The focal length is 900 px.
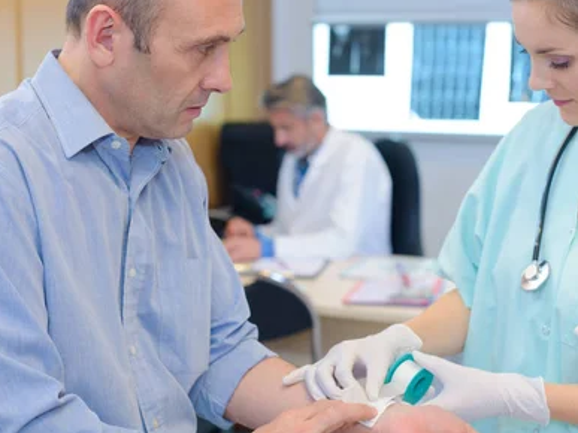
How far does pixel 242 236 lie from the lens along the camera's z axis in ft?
11.5

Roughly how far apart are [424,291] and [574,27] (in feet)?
4.90

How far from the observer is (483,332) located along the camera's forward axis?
1.56 meters

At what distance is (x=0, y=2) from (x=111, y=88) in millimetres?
1836

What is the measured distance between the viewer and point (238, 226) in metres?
3.52

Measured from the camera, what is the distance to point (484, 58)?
4869 millimetres

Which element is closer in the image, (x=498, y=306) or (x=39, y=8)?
(x=498, y=306)

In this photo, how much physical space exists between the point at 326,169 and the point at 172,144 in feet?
7.46

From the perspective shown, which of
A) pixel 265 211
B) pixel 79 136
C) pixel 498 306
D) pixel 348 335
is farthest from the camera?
pixel 265 211

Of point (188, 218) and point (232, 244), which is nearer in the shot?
point (188, 218)

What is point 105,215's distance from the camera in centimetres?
127

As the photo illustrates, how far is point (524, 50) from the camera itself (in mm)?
1457

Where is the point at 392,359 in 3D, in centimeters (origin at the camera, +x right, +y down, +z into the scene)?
(18, 25, 157)

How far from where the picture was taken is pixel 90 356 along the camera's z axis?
1202 millimetres

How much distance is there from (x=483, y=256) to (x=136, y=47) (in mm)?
708

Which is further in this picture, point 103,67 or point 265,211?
point 265,211

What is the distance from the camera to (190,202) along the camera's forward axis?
149cm

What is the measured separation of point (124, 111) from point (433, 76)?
3880 mm

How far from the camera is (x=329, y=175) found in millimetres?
3743

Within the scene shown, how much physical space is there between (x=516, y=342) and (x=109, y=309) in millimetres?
675

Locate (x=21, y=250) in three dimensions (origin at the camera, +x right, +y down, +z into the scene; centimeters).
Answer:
(-34, 4, 113)

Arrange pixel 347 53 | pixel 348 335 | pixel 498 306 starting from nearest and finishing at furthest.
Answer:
pixel 498 306
pixel 348 335
pixel 347 53

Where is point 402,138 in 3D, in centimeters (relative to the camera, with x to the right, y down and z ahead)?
(64, -44, 503)
